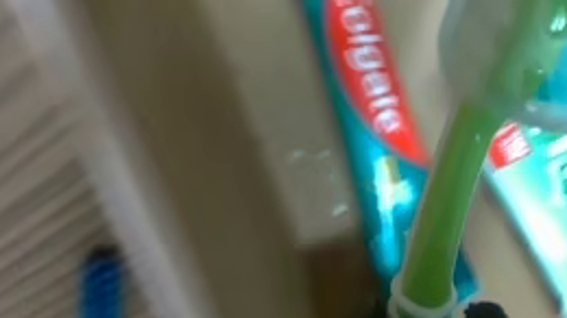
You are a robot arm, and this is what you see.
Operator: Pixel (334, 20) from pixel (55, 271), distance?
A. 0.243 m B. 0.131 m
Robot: B.
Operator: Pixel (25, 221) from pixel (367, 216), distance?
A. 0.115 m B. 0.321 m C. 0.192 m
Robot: A.
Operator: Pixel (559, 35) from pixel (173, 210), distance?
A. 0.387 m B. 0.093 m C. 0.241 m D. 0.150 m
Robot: B.
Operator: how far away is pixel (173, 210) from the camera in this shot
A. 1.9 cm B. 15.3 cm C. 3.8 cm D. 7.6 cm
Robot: B.
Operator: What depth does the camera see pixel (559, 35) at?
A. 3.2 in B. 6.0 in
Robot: A.
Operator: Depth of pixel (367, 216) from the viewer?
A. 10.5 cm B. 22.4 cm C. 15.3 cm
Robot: B.
